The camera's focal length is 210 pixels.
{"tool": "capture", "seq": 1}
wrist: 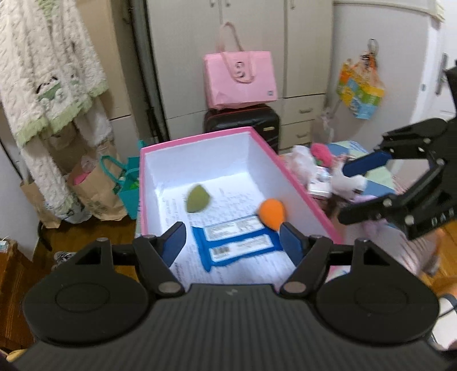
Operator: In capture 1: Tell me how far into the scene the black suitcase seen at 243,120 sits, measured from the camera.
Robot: 93 centimeters.
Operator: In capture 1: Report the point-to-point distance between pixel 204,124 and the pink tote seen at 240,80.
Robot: 27 centimeters.
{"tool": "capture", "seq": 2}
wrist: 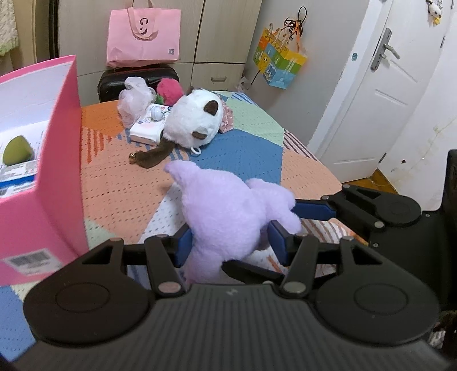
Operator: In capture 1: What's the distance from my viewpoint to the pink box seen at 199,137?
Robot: 36 centimeters.
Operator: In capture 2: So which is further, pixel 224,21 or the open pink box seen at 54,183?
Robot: Pixel 224,21.
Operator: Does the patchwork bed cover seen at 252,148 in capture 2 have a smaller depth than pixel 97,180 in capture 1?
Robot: Yep.
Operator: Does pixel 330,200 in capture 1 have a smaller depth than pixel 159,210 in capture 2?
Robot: Nope.
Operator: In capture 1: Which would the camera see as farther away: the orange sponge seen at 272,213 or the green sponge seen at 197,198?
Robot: The green sponge.
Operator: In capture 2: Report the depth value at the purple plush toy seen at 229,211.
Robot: 14 centimeters.
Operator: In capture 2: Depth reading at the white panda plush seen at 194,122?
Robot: 24 centimeters.
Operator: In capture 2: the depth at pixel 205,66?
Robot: 106 centimeters.
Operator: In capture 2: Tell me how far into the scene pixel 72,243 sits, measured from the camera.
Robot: 11 centimeters.
